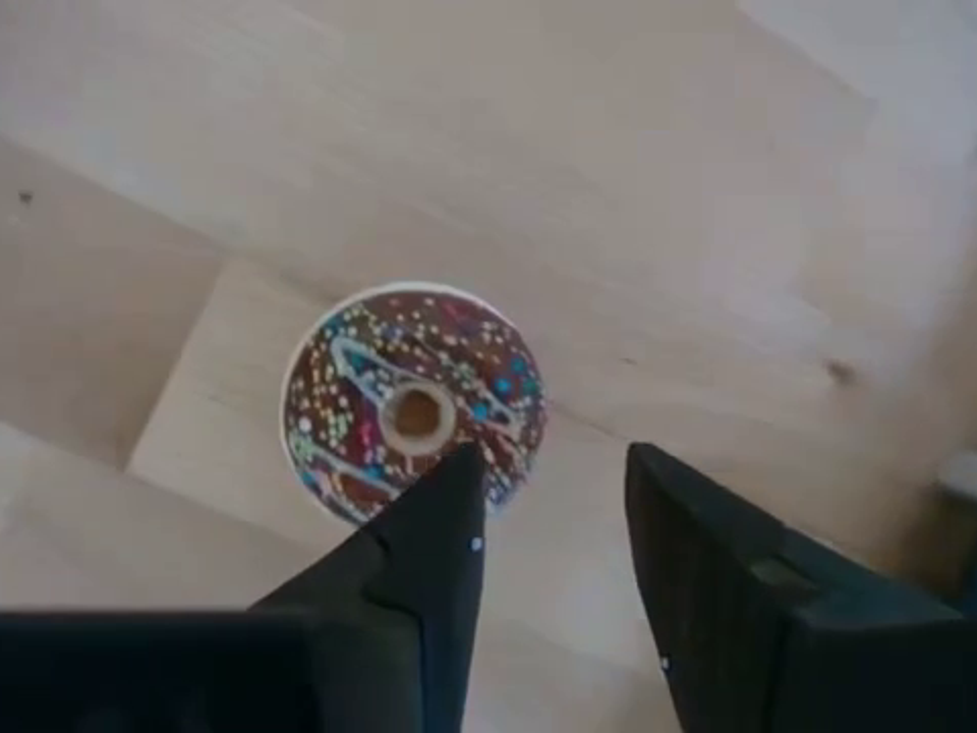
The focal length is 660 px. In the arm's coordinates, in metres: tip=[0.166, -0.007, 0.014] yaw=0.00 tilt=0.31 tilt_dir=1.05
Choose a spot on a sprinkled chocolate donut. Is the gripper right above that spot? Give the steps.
Sprinkled chocolate donut: pixel (414, 383)
Going straight down, the gripper lands at: (538, 447)
Gap right in the image ≈ -0.025 m
Gap up in the image ≈ 0.014 m
Image right, in the arm's axes = (cos(yaw), sin(yaw)) = (cos(0.00), sin(0.00)) = (1.000, 0.000)
Image up, in the arm's axes = (-sin(yaw), cos(yaw)) = (0.000, 1.000)
Move = gap right * image right + gap up * image up = -0.025 * (1.000, 0.000) + 0.014 * (0.000, 1.000) = (-0.025, 0.014) m
Target = tip + move = (0.166, -0.007) + (-0.025, 0.014) = (0.141, 0.007) m
Distance to move = sqrt((-0.025)^2 + 0.014^2) = 0.029 m
Lined up (within 0.02 m)? 0.029 >= 0.02, so no
